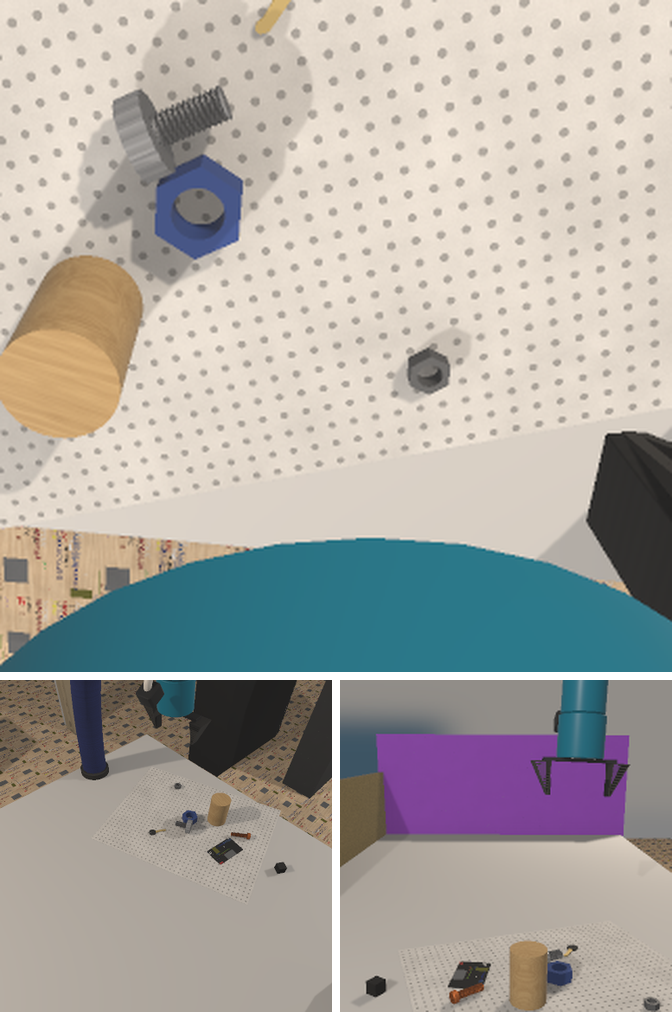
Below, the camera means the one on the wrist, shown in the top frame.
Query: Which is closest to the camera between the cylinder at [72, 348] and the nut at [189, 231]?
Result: the cylinder
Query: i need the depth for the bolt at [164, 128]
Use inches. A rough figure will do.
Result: approximately 14 inches
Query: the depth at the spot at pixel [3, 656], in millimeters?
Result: approximately 1444 millimeters
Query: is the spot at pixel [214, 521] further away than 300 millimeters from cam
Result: yes
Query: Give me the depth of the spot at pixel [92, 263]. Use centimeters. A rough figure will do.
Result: approximately 40 centimeters
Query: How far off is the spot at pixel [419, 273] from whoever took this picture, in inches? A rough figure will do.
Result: approximately 17 inches
